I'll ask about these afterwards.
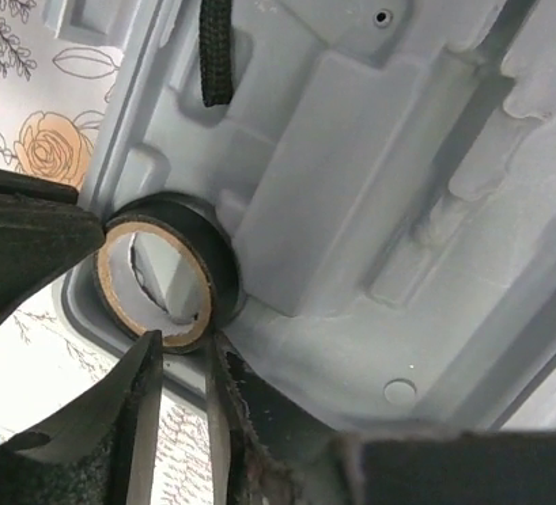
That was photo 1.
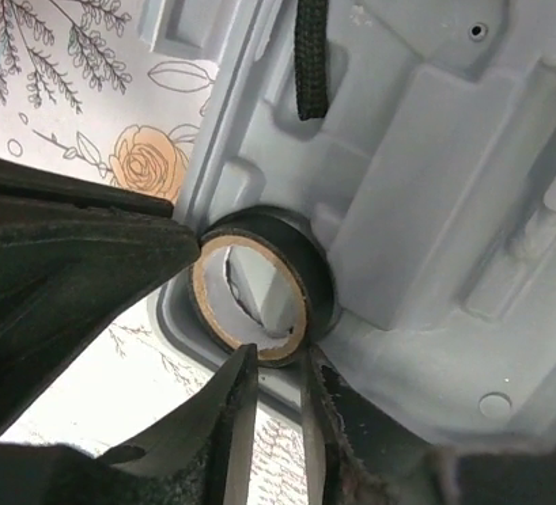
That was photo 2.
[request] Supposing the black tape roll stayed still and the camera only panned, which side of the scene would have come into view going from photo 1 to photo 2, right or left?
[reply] Left
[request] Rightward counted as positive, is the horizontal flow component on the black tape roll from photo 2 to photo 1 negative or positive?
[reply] Negative
